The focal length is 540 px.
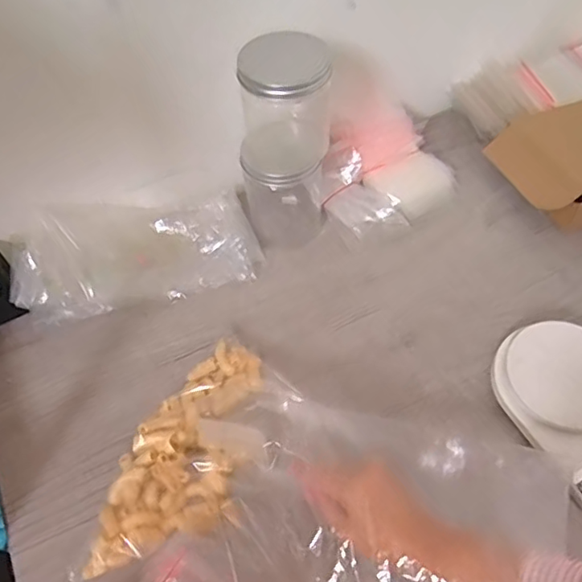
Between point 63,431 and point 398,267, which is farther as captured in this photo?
point 398,267

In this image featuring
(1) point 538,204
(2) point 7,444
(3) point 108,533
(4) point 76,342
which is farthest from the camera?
(1) point 538,204

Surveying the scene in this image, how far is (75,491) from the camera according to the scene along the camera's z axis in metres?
0.528

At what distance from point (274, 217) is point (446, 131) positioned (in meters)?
0.289

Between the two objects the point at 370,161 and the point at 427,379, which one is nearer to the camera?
the point at 427,379

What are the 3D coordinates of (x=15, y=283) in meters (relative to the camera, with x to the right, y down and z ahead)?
(-0.308, -0.009, 0.608)

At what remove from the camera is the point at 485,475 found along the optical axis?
50.0cm

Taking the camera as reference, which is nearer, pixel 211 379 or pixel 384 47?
pixel 211 379

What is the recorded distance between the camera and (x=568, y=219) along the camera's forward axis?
0.677 metres

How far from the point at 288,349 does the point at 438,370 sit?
0.164 meters

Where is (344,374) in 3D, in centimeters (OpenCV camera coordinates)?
(5.8, 9.0, 59.0)

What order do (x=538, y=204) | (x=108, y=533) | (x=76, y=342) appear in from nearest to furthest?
1. (x=108, y=533)
2. (x=76, y=342)
3. (x=538, y=204)

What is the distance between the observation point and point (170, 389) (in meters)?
0.583

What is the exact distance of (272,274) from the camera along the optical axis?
66.1 cm

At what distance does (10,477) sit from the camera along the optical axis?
21.25 inches

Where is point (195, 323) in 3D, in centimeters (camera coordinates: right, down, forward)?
(-11.0, 3.8, 62.8)

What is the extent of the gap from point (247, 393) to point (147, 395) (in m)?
0.112

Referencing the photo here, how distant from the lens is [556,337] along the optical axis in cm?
55.6

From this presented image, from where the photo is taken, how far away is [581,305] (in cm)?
62.1

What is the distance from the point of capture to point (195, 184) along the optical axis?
0.694 metres

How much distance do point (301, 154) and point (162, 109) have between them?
0.162 m

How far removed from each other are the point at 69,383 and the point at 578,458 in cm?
52.1

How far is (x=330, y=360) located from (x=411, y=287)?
0.431 feet
